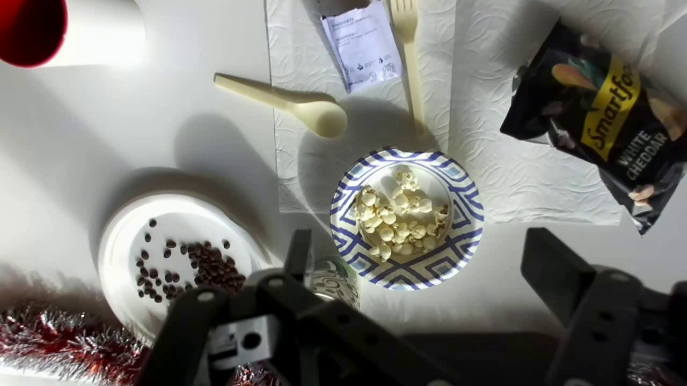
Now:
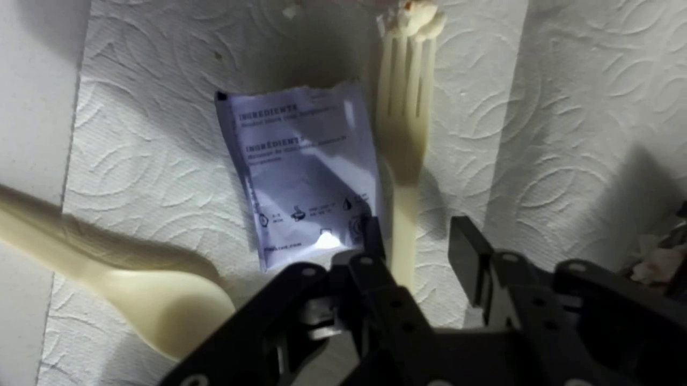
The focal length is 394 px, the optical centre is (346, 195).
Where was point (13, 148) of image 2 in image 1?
[248, 63]
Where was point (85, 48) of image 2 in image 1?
[266, 13]
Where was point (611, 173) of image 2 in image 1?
[510, 13]
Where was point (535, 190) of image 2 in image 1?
[472, 31]
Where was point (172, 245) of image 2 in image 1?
[315, 92]
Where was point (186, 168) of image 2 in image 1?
[315, 56]
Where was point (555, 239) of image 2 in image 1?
[484, 54]
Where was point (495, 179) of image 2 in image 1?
[455, 31]
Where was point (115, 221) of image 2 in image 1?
[291, 85]
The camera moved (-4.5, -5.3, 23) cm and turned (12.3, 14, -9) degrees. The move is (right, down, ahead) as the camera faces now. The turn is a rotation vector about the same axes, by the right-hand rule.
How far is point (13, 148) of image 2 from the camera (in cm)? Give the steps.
Match in image 1: (248, 63)
Lens distortion: small
Corrected for the turn = (248, 63) rotated by (-12.3, -14, 9) degrees = (163, 123)
Parallax in x = 163 − 13 = 150 px
Pixels from centre = 163 − 346 = -183 px
Depth = (focal length × move right − pixels from centre × move ahead) ÷ parallax = (394 × (-4.5) − (-183) × 23) ÷ 150 = (-1773 − (-4209)) ÷ 150 = 2436 ÷ 150 = 16.2 cm
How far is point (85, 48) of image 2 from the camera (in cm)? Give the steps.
Match in image 1: (266, 13)
Lens distortion: small
Corrected for the turn = (266, 13) rotated by (-12.3, -14, 9) degrees = (193, 81)
Parallax in x = 193 − 85 = 108 px
Pixels from centre = 193 − 346 = -153 px
Depth = (focal length × move right − pixels from centre × move ahead) ÷ parallax = (394 × (-4.5) − (-153) × 23) ÷ 108 = (-1773 − (-3519)) ÷ 108 = 1746 ÷ 108 = 16.2 cm
